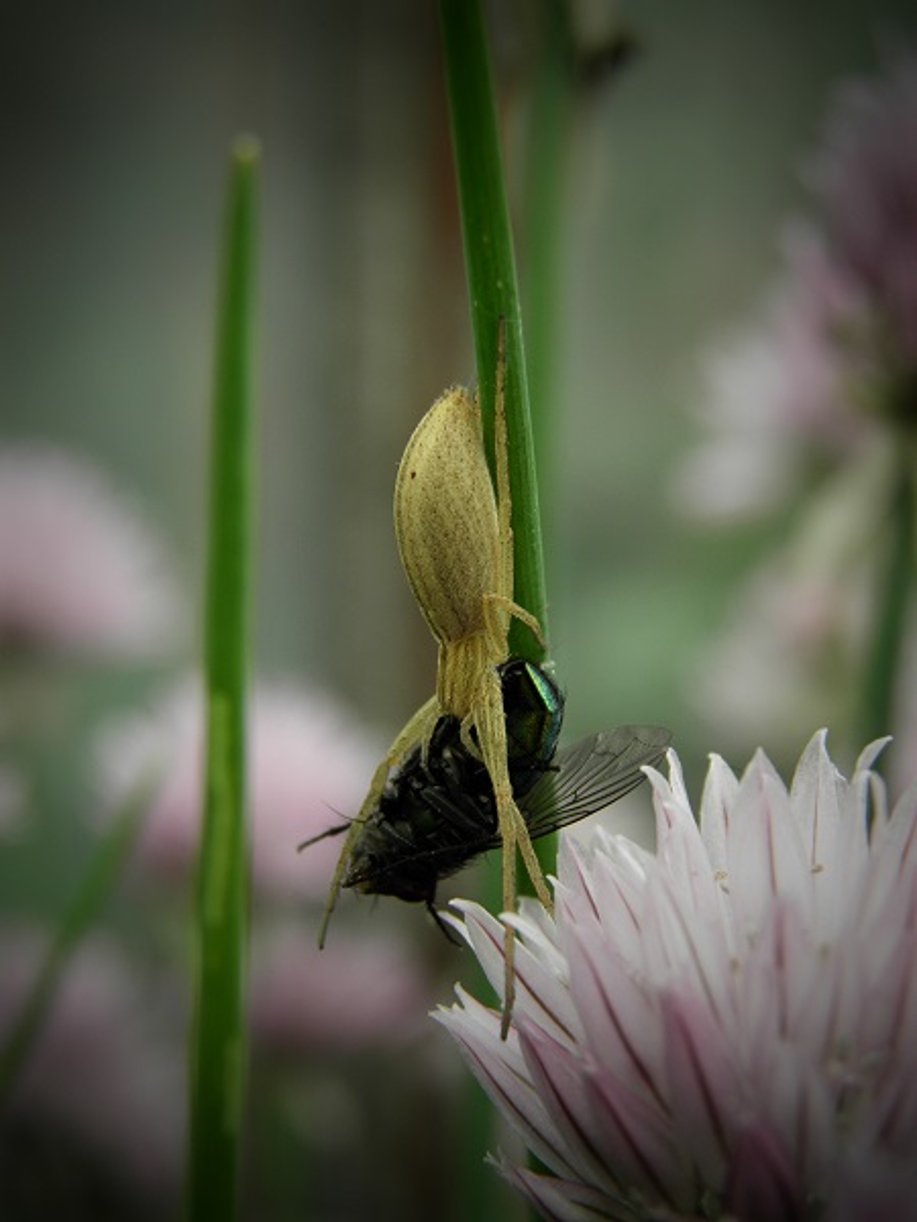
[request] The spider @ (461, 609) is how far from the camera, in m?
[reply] 0.070 m
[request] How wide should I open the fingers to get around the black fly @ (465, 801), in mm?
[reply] 4 mm
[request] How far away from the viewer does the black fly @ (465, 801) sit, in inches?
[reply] 2.8 in
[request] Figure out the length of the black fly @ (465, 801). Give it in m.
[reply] 0.011 m
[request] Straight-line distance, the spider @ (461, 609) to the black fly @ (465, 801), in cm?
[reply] 0.6 cm
